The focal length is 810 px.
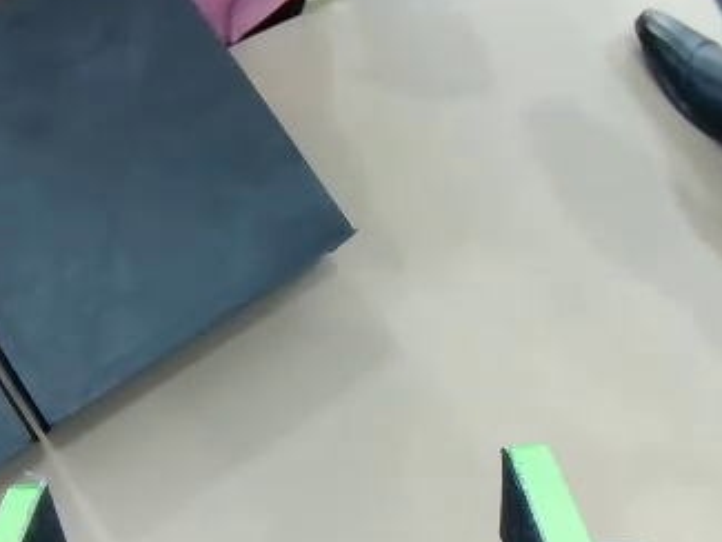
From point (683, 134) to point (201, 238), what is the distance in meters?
0.450

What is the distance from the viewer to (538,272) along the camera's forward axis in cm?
57.9

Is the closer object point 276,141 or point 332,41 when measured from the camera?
point 276,141

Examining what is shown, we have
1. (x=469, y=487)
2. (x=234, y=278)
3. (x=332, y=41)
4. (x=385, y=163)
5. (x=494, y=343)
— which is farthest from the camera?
(x=332, y=41)

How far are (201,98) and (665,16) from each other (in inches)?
17.99

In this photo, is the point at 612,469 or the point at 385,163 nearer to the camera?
the point at 612,469

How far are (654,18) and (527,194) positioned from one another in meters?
0.239

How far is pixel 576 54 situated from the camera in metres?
0.695

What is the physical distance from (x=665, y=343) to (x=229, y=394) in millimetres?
319

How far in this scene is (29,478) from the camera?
0.442m

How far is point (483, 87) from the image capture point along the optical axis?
25.69 inches

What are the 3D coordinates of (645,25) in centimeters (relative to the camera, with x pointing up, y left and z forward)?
(22.2, -26.6, 69.1)

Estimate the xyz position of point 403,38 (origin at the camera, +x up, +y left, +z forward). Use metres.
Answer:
(0.194, -0.038, 0.661)

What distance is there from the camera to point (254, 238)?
18.48 inches

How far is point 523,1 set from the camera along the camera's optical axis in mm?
714

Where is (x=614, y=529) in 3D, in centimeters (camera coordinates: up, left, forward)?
(-17.0, -17.0, 50.0)

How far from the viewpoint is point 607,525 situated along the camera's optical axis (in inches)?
19.67

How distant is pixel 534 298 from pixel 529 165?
11.6 cm

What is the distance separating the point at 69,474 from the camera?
0.449 metres

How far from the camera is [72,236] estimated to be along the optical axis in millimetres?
431

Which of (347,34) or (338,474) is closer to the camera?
(338,474)

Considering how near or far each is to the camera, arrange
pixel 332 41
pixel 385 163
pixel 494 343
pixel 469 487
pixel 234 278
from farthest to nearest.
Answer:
pixel 332 41
pixel 385 163
pixel 494 343
pixel 469 487
pixel 234 278

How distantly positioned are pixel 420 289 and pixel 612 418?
0.529ft
